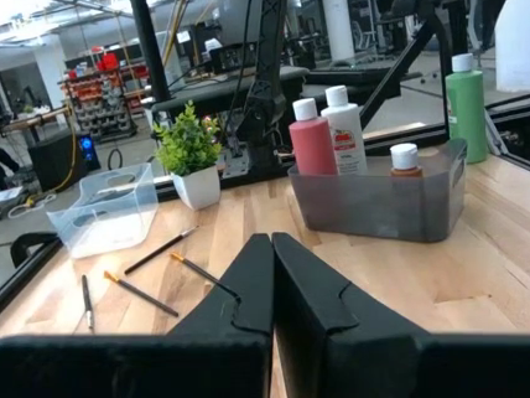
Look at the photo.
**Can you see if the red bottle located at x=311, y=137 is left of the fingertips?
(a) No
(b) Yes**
a

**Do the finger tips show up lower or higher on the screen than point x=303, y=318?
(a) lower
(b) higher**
b

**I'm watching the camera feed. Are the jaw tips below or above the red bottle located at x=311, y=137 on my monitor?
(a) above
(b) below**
b

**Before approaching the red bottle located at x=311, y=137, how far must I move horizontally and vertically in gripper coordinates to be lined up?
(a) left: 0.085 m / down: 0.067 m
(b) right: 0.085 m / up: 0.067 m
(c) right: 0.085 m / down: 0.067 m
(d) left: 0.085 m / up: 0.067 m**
c

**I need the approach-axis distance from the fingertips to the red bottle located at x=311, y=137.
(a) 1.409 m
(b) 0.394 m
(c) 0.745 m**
b

